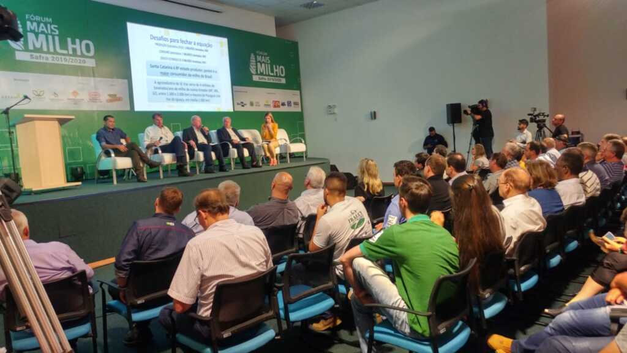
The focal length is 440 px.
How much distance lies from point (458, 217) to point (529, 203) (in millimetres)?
812

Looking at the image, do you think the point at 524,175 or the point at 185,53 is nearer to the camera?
the point at 524,175

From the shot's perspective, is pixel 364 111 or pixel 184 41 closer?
pixel 184 41

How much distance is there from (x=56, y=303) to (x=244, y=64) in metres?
8.90

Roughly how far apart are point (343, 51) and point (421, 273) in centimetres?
999

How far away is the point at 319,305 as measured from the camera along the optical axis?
240 cm

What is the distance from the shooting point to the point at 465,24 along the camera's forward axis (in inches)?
368

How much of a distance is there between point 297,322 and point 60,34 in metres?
6.84

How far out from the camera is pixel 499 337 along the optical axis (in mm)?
2330

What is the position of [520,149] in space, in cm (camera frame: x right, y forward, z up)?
(248, 526, 33)

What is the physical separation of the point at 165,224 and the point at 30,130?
13.3 feet

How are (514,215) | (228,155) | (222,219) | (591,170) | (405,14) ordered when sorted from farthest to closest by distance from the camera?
(405,14), (228,155), (591,170), (514,215), (222,219)

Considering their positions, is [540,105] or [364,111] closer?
[540,105]

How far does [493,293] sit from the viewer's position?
2.36 meters

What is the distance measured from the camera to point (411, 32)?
10.1 m

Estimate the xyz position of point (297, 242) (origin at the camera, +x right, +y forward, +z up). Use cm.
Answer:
(-11, 315, -47)

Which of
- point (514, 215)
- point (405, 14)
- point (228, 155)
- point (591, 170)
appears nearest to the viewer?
point (514, 215)

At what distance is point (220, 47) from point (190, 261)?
866 cm

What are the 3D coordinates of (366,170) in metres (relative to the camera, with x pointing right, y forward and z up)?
(0.52, 4.35, 0.06)

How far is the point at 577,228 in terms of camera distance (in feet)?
11.0

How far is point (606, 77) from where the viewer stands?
8648mm

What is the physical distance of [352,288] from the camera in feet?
7.52

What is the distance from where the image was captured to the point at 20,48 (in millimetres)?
6875
